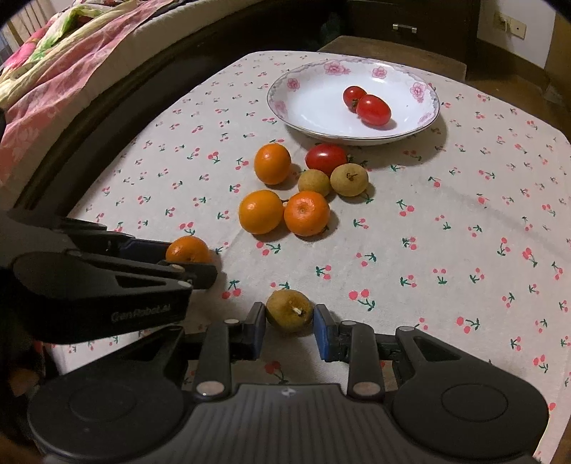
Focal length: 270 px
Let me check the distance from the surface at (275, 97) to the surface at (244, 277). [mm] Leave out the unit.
197
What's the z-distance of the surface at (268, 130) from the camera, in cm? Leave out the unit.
27.3
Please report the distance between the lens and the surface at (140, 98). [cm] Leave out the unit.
32.3
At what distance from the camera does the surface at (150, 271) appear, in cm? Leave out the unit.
12.5
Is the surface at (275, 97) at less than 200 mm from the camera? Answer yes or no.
No
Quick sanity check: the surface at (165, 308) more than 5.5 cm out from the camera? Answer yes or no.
Yes
